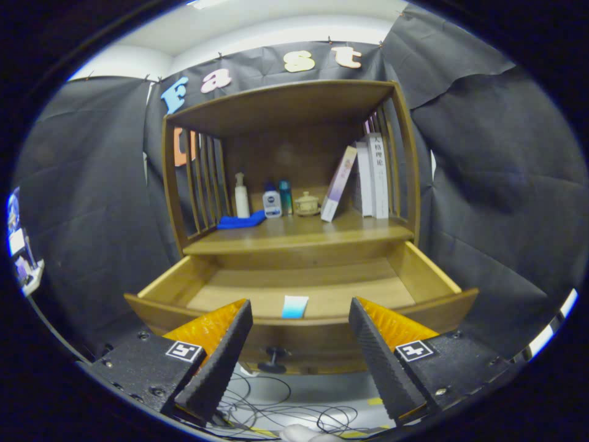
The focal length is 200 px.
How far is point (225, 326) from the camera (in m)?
0.098
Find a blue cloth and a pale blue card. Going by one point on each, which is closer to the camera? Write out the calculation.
Blue cloth: at (241, 220), depth: about 59.4 cm
Pale blue card: at (294, 306), depth: about 34.2 cm
Depths: 34.2 < 59.4
Answer: pale blue card
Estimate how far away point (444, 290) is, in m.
0.213
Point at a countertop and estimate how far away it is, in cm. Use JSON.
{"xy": [298, 236], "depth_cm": 44.1}
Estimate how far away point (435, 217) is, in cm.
86.8
